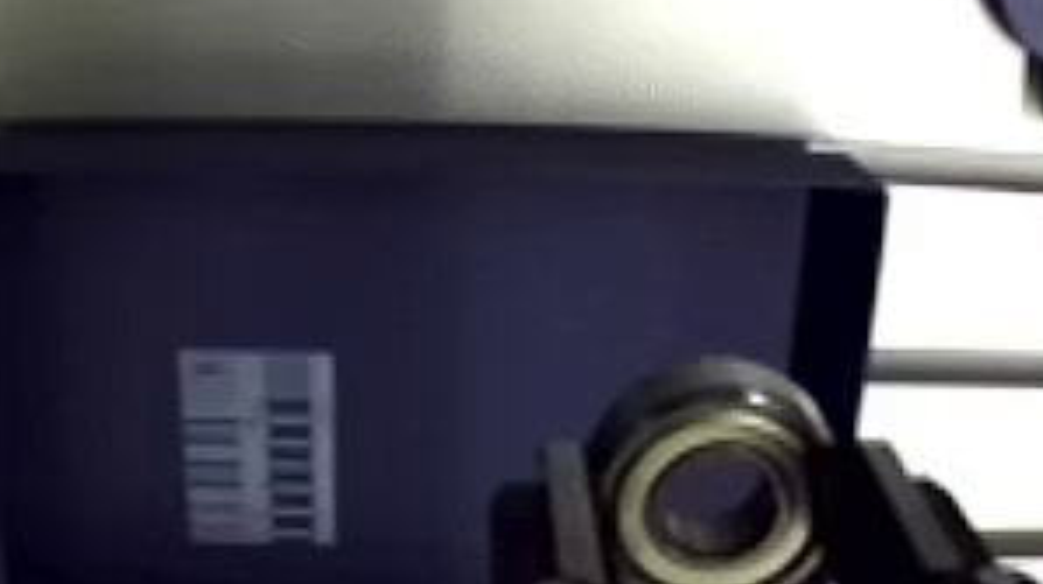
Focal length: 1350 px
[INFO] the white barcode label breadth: 1.4 in
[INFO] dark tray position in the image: column 512, row 288
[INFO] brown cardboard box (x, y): Not in frame
